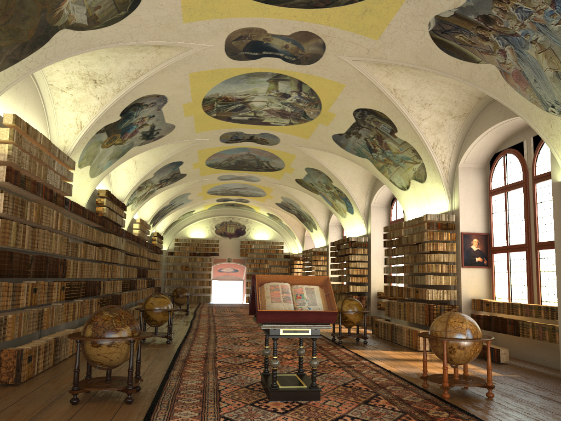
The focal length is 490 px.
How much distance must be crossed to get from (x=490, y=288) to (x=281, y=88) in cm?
831

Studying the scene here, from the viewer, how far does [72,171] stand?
44.6 ft

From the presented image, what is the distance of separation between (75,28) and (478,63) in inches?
308

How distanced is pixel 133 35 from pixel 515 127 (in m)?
9.49

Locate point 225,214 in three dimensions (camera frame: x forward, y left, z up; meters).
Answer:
(38.72, 4.35, 0.45)

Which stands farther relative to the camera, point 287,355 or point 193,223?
point 193,223

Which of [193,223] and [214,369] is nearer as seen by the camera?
[214,369]

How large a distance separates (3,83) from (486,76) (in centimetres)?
925

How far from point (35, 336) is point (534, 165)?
42.8 feet

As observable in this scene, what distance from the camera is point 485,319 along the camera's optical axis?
12.9 metres

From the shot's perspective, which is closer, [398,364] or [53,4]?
[53,4]

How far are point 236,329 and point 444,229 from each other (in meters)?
8.39

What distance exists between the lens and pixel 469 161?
13998mm

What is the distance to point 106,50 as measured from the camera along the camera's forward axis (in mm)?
10758

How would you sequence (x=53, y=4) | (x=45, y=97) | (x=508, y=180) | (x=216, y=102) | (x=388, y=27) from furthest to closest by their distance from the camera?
(x=216, y=102) → (x=508, y=180) → (x=45, y=97) → (x=388, y=27) → (x=53, y=4)

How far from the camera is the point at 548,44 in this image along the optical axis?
8419 millimetres

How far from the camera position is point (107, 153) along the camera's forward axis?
49.3 ft

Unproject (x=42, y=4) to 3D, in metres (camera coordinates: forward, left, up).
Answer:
(7.70, 3.78, 3.42)

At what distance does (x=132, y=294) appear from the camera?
73.9ft

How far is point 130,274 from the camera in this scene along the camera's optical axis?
22016mm

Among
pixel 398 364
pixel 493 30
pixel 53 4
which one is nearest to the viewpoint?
pixel 53 4

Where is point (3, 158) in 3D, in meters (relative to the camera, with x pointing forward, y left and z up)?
(8.66, 4.95, 1.10)

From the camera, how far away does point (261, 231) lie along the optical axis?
39.0 m
